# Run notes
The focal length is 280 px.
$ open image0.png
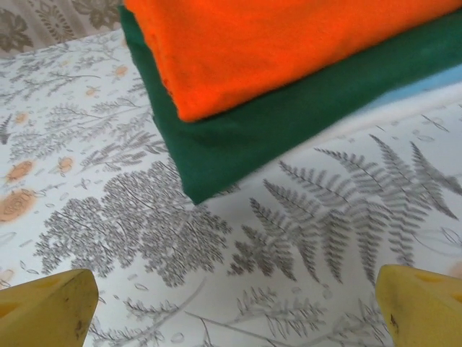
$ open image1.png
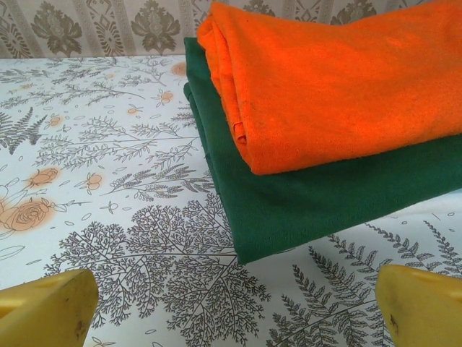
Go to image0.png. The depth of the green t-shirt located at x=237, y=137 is 165 millimeters.
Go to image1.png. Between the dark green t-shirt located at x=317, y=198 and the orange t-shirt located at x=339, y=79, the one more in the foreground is the dark green t-shirt.
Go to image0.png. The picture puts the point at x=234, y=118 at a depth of 168 millimeters.
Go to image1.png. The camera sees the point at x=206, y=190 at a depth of 223 millimeters.
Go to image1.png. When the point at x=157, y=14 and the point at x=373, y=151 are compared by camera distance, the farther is the point at x=157, y=14.
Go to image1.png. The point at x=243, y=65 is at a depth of 180 millimeters.
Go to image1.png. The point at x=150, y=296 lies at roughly 168 millimeters from the camera.
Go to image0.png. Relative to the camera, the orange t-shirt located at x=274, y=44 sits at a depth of 166 millimeters.
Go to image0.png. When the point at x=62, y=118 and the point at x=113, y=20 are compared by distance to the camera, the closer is the point at x=62, y=118.
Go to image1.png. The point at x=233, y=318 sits 159 millimeters from the camera.
